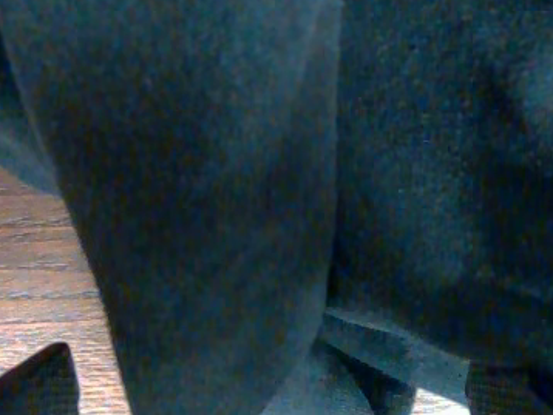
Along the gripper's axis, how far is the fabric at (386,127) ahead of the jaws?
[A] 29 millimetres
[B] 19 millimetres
A
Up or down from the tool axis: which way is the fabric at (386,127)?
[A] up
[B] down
A
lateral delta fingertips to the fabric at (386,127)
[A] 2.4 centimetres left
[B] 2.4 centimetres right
B
